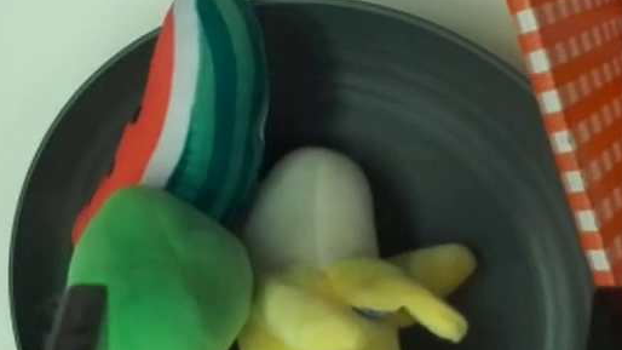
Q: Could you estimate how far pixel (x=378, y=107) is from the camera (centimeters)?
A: Looks like 34.7 centimeters.
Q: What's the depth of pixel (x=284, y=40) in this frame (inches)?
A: 13.2 inches.
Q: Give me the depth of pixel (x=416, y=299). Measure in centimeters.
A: Pixel (x=416, y=299) sits about 29.4 centimeters away.
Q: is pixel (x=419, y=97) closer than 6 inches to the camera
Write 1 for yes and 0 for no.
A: 0
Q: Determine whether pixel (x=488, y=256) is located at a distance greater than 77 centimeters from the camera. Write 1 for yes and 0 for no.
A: 0
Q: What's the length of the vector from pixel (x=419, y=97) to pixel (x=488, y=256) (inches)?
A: Just about 2.5 inches.
